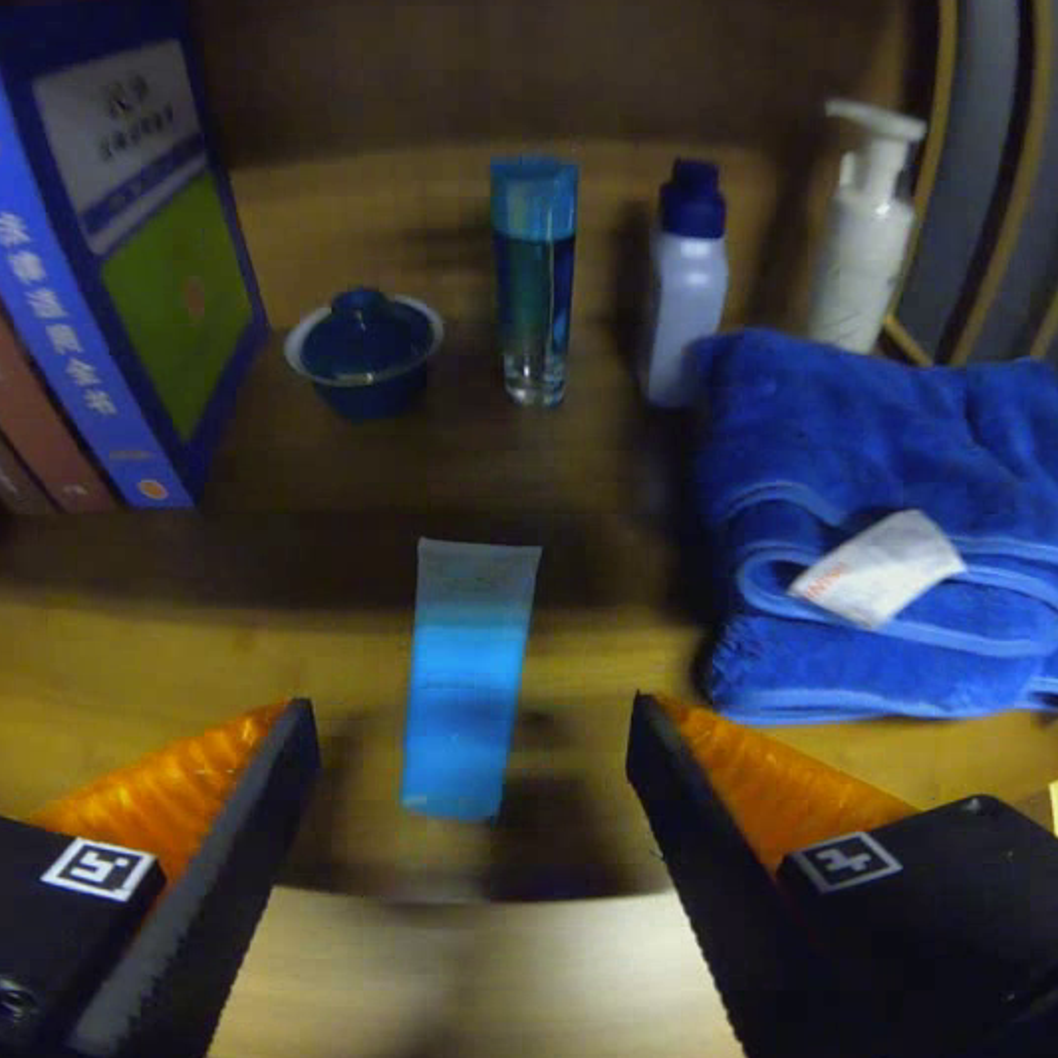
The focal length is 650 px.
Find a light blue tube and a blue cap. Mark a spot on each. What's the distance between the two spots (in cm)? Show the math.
Light blue tube: at (471, 576), depth: about 23.9 cm
Blue cap: at (691, 199), depth: about 22.8 cm
Difference across the image: about 18.9 cm
Depth difference = 23.9 - 22.8 = 1.1 cm
Straight-line distance = sqrt(difference across the image^2 + depth difference^2) = sqrt(18.9^2 + 1.1^2) = 18.9 cm
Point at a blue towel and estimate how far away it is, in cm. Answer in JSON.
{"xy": [850, 437], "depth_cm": 18.3}
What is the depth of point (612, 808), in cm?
17.1
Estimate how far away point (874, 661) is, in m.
0.153
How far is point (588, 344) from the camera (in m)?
0.350
